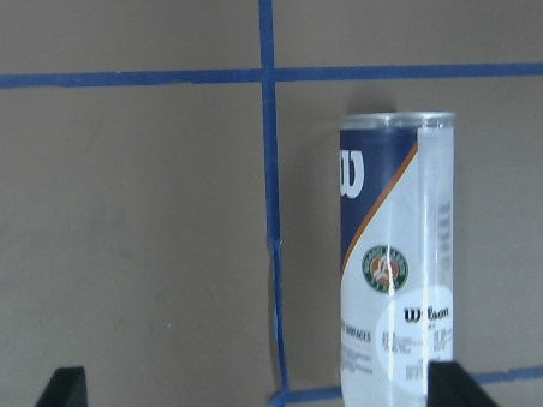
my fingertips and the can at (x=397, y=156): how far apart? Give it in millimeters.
That's about 224 mm.

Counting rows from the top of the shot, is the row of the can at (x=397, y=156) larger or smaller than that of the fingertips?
The row number is smaller for the can at (x=397, y=156).

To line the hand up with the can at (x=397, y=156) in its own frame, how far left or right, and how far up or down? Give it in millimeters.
It's 101 mm to the right and 50 mm up.

